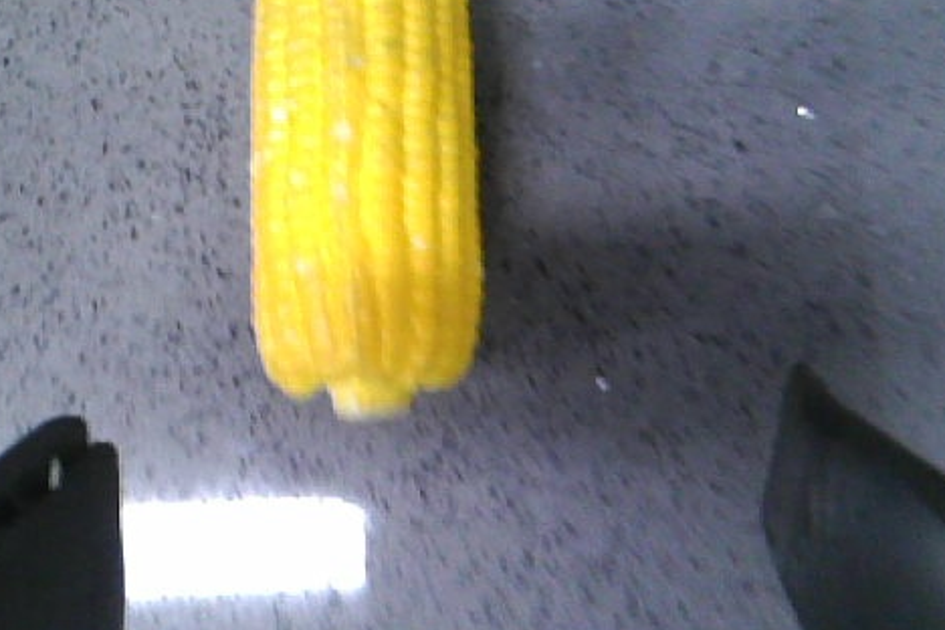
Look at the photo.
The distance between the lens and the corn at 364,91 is 0.21 m.
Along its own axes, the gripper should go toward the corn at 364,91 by 0.02 m to the left and 0.02 m up.
